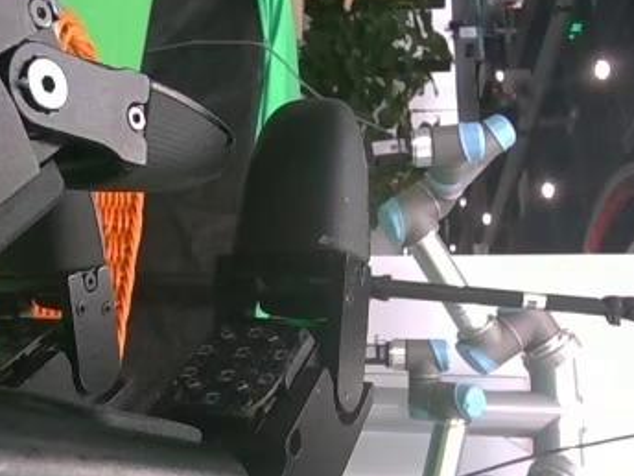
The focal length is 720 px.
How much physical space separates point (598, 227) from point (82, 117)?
6059mm

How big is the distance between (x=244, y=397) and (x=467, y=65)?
595.8cm

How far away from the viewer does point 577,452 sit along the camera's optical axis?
175.8 cm

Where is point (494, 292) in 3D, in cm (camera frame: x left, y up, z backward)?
(-23.7, -7.5, -98.2)

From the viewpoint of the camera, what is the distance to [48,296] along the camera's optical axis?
16.4 centimetres

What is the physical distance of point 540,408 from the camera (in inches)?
70.40

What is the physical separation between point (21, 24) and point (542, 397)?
185.5 cm

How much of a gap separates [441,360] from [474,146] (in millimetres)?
490

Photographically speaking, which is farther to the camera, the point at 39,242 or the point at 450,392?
the point at 450,392

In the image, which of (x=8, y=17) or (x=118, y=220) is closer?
(x=8, y=17)

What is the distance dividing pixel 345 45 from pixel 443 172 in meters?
3.347

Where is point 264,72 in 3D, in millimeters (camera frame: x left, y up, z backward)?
(91, 278, -1243)

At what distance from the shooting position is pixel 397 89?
15.863 ft

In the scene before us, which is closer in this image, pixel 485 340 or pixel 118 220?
pixel 118 220

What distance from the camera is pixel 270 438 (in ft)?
0.411

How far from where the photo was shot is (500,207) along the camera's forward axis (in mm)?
5952

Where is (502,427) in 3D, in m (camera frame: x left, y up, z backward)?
(-0.461, -0.474, -1.796)

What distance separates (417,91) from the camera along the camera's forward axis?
490.4 cm

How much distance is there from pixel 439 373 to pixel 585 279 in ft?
2.504

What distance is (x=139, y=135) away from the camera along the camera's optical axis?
0.436 ft

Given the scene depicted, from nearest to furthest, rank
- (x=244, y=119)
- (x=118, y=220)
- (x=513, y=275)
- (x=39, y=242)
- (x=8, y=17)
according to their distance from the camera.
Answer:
(x=8, y=17) → (x=39, y=242) → (x=118, y=220) → (x=244, y=119) → (x=513, y=275)

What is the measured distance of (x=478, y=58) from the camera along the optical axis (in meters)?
5.803

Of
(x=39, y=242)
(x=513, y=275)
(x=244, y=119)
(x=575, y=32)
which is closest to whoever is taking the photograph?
(x=39, y=242)
